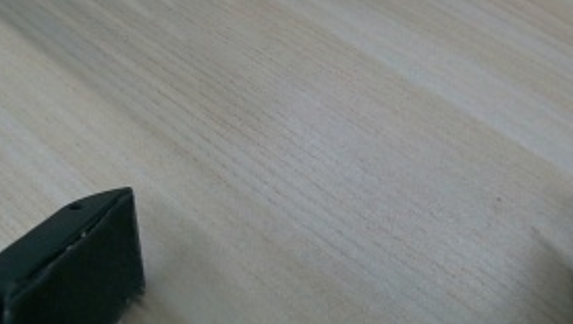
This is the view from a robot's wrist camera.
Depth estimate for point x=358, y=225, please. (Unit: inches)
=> 3.4 in, roughly.
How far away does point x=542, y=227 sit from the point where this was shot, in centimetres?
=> Point x=542, y=227 sits about 8.4 cm away.
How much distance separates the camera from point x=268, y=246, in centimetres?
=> It's roughly 8.7 cm from the lens.
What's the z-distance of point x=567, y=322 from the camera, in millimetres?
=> Approximately 75 mm.
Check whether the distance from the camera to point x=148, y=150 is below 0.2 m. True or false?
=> True.
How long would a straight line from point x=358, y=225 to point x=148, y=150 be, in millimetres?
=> Roughly 47 mm in a straight line.
